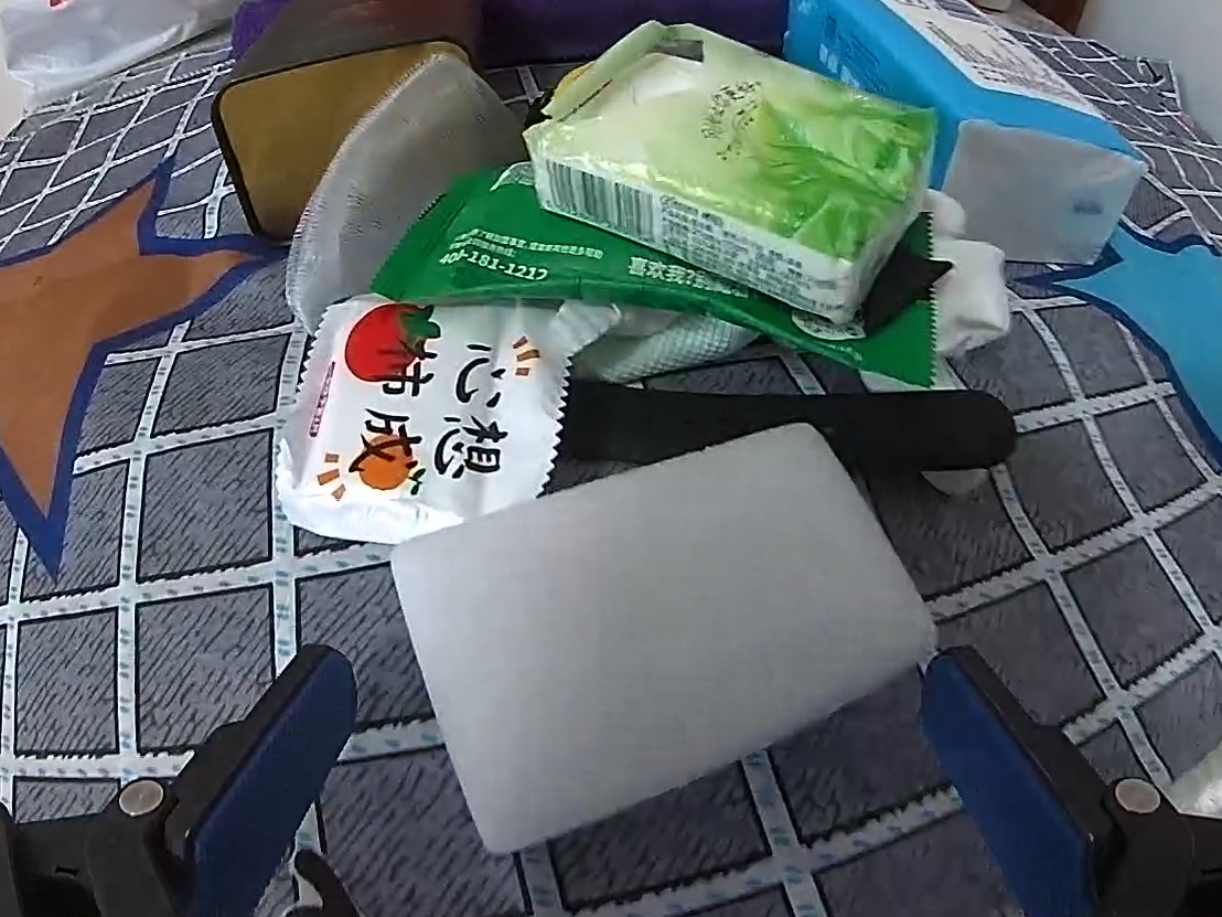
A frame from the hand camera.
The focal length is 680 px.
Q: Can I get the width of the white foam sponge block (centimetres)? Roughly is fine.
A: 5 centimetres.
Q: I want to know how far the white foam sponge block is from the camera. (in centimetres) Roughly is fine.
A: 10 centimetres.
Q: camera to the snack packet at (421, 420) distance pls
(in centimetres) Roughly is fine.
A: 13 centimetres.
